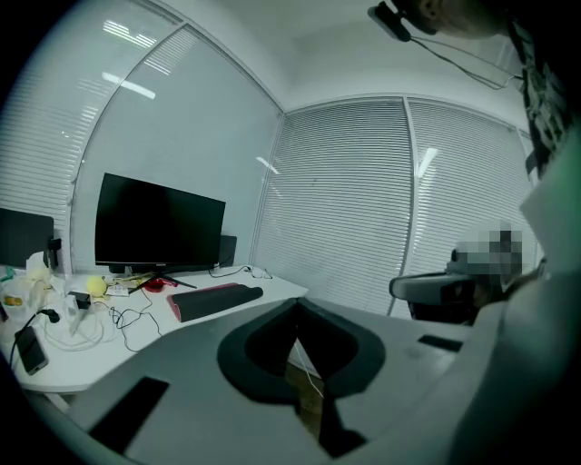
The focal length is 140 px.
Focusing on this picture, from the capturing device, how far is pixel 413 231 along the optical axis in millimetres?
671

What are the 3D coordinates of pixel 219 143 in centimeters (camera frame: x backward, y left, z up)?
(-78.9, 50.5, 61.5)

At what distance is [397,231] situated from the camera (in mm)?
725

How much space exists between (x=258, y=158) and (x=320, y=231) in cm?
83.0

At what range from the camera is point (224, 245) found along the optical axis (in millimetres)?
934

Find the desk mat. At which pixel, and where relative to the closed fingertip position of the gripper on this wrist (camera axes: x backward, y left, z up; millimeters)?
(215, 301), offset (-379, 323, -229)

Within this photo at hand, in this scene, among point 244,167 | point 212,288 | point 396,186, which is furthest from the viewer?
point 244,167

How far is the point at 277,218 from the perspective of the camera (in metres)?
1.146

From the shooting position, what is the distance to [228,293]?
0.563 m

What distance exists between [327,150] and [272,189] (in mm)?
571

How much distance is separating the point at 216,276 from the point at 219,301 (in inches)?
13.80

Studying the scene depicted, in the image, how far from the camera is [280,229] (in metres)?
1.119

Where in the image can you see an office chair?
(436, 290)

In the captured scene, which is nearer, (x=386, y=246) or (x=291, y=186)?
(x=386, y=246)

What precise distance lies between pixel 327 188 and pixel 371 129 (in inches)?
23.86

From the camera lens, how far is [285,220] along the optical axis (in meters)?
1.105

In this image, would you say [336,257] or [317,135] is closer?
[336,257]

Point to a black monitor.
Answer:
[159, 222]

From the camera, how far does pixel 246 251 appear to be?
3.897ft

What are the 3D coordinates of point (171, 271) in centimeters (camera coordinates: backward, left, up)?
(-63.4, 70.7, -22.6)
